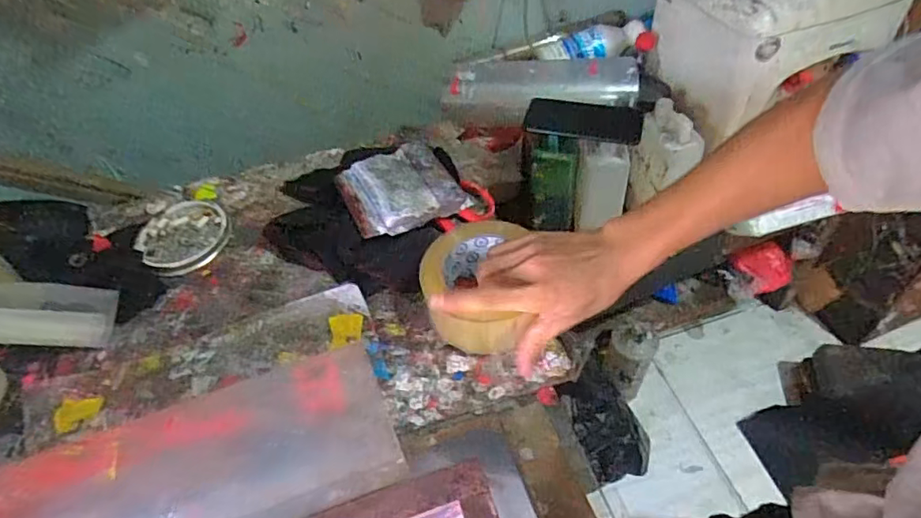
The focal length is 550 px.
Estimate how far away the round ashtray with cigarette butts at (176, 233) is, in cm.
60.7
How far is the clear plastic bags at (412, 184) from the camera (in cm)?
59.1
